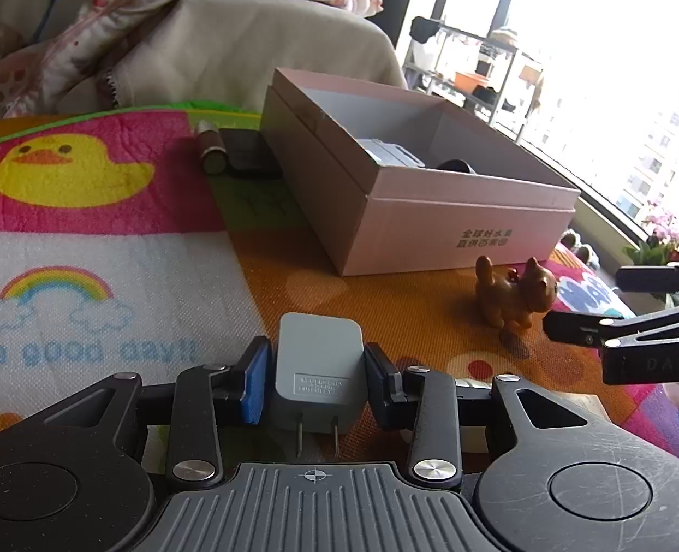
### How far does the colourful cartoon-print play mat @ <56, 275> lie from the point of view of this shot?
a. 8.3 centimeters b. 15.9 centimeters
b

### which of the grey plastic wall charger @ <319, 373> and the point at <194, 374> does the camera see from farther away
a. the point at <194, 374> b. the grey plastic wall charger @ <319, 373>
b

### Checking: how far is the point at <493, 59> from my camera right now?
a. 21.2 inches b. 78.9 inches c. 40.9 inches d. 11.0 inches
b

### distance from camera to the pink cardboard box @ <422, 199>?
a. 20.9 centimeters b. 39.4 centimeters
a

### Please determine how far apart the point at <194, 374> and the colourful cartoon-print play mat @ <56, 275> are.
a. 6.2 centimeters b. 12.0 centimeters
b

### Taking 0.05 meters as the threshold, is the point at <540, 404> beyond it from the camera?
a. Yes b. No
a

